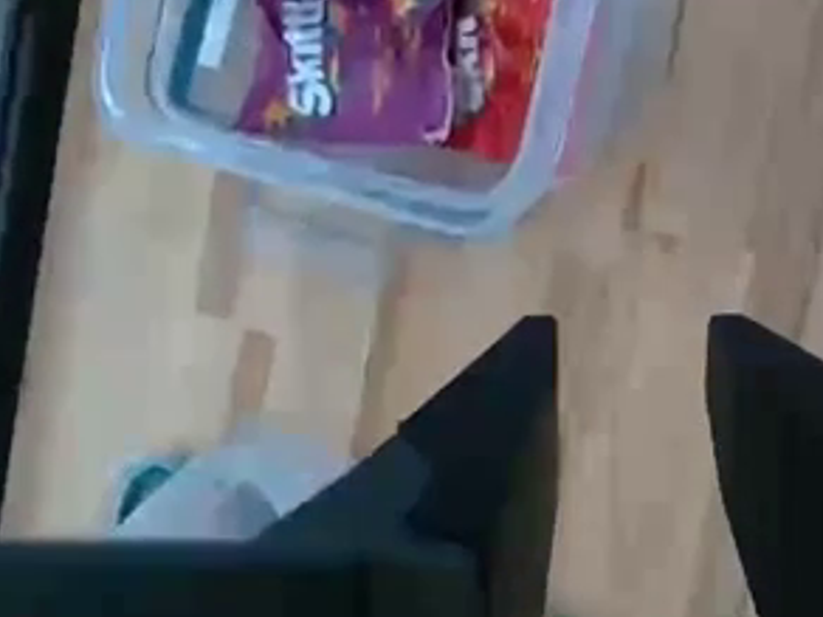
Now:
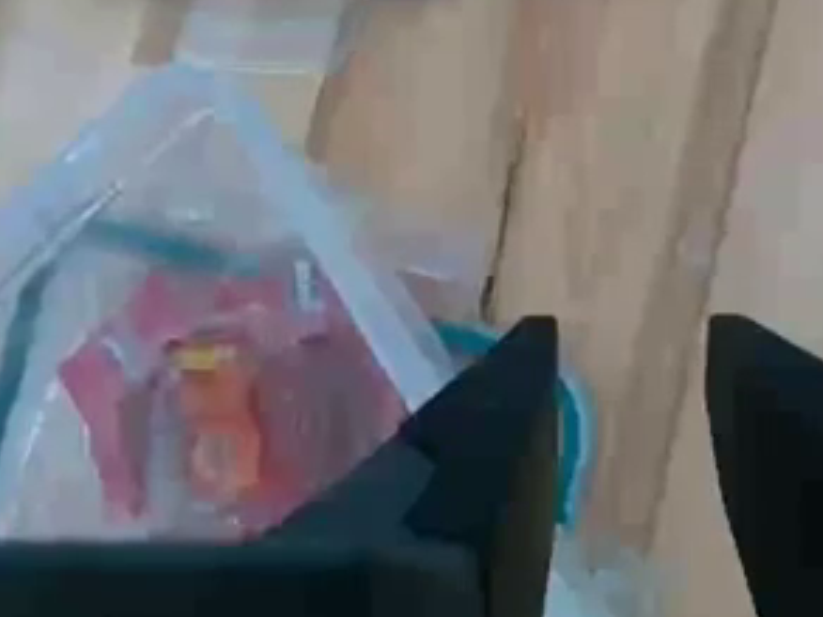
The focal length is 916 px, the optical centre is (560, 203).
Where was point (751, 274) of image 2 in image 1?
hidden
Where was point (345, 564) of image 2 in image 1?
on the gripper
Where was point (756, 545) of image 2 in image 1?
on the gripper
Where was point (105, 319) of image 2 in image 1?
hidden
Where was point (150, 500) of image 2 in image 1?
out of view
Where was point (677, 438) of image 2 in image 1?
out of view
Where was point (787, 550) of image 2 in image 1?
on the gripper
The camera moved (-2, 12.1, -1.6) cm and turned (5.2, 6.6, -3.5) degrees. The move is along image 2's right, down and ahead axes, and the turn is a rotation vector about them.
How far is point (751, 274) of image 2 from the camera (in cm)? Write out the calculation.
In image 1: hidden, so can't triangulate
Estimated depth ~ 27.8 cm
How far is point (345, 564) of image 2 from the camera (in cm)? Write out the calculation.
In image 1: it moves with the camera, so can't triangulate
Estimated depth ~ 3.4 cm
